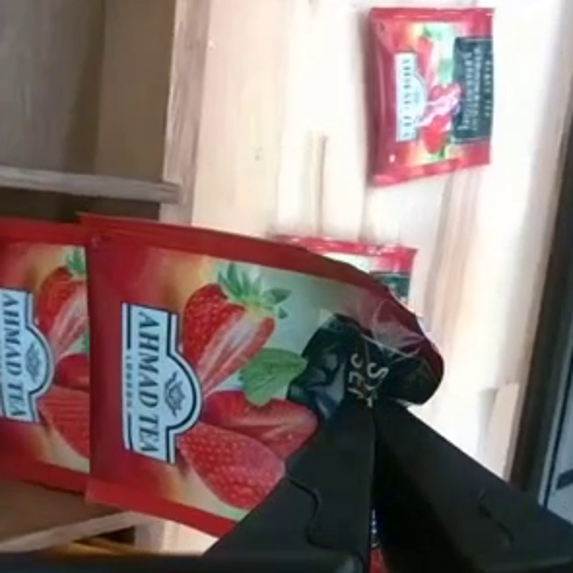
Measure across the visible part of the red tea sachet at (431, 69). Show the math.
True size ≈ 6.3 cm
Edges: (431, 8), (431, 173)
Apparent size = 173 - 8 = 165 px
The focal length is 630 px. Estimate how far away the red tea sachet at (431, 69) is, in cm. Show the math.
Depth = focal length × true size / apparent size = 630 × 6.3 / 165 = 24.1 cm
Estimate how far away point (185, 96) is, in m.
0.136
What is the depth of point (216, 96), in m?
0.195
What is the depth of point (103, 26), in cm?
15.9
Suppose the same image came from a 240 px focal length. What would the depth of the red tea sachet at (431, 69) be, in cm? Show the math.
Depth = focal length × true size / apparent size = 240 × 6.3 / 165 = 9.2 cm
